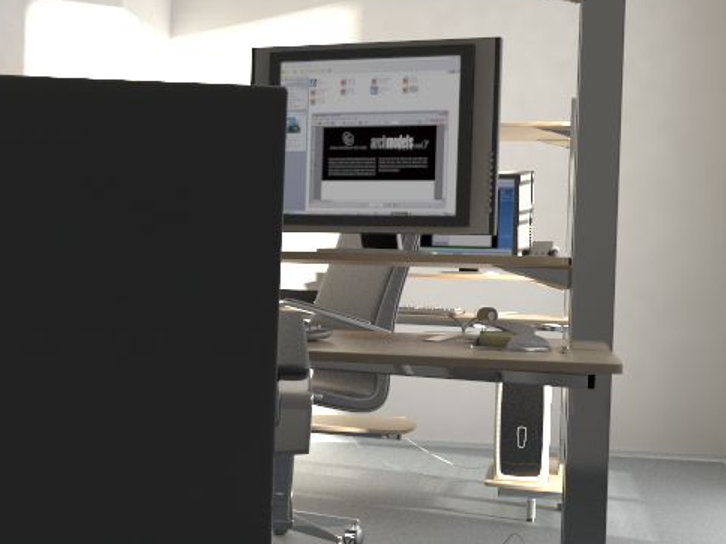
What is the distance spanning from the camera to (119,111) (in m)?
1.45

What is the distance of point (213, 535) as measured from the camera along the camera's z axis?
5.06 ft

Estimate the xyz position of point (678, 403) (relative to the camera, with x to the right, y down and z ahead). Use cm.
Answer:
(161, 67, 681)

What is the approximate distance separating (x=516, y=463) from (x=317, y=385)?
0.92m

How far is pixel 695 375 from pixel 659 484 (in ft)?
3.61

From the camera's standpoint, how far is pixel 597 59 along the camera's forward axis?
2.28m

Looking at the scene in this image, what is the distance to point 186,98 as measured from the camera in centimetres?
145

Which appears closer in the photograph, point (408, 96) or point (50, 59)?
point (408, 96)

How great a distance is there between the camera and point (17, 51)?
19.4ft

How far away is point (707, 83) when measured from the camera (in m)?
6.82

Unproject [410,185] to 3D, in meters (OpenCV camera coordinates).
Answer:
(0.09, -0.17, 2.58)

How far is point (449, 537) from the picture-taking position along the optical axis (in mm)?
4426

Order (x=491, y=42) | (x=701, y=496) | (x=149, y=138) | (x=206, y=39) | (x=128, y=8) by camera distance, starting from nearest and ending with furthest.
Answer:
(x=149, y=138)
(x=491, y=42)
(x=701, y=496)
(x=128, y=8)
(x=206, y=39)

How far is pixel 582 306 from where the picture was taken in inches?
89.7

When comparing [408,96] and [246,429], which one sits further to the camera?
[408,96]

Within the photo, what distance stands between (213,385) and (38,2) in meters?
4.85

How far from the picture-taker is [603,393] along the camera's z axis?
7.45 feet

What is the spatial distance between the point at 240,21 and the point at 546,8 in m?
1.62

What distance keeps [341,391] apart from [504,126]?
1490 mm

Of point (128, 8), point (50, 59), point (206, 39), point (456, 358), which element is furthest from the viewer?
point (206, 39)

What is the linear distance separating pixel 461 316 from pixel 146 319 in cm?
329

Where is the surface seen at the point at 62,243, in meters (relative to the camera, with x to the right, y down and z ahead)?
(-0.34, -0.03, 1.48)
